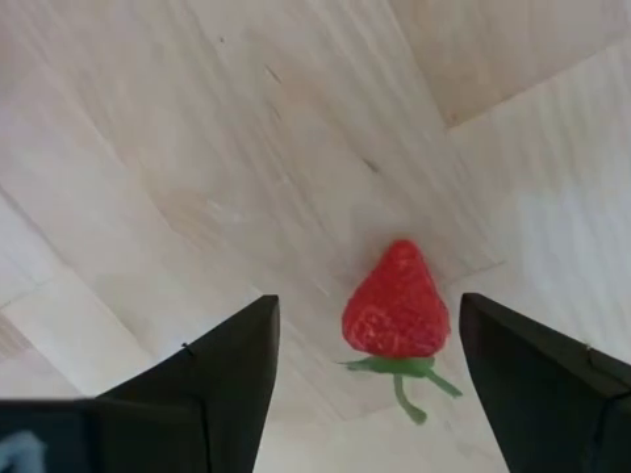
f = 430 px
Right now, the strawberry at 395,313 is 21 mm from the gripper tips.
